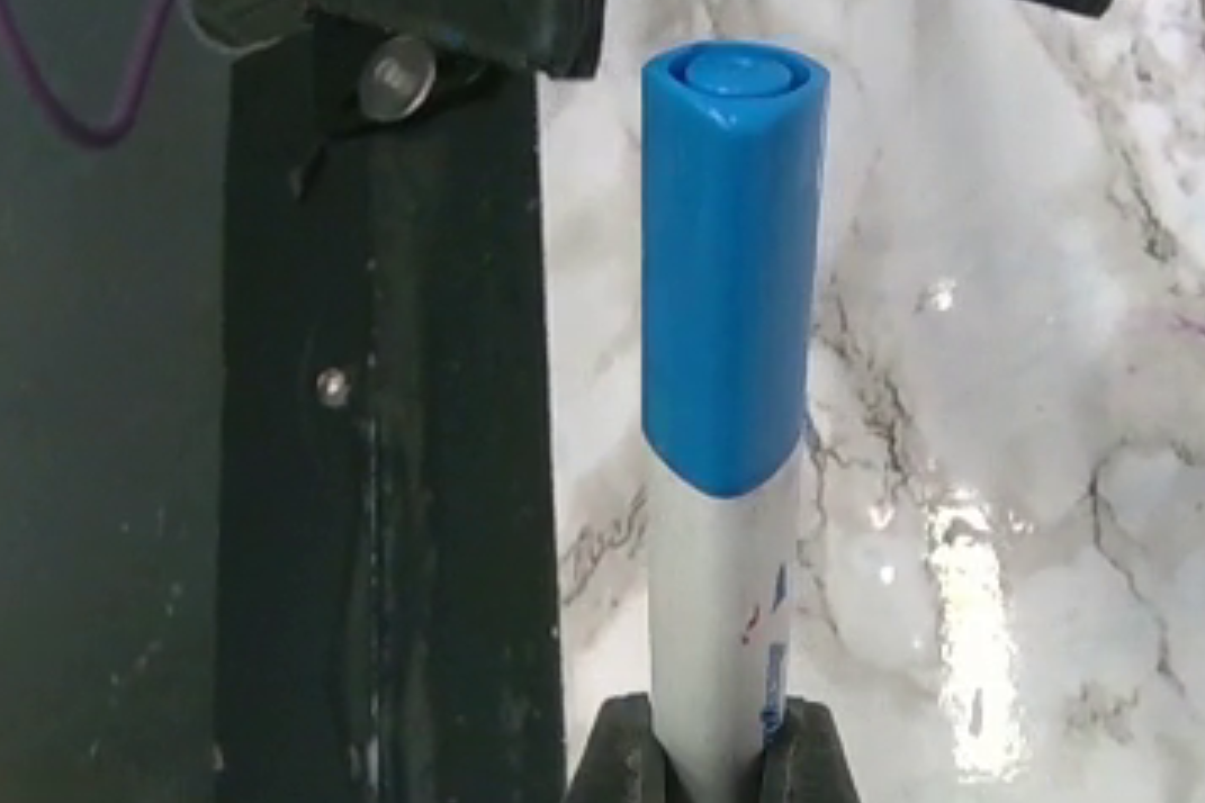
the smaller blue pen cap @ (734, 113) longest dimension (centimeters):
3.2
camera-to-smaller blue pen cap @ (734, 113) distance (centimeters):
8.1
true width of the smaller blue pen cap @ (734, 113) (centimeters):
1.2
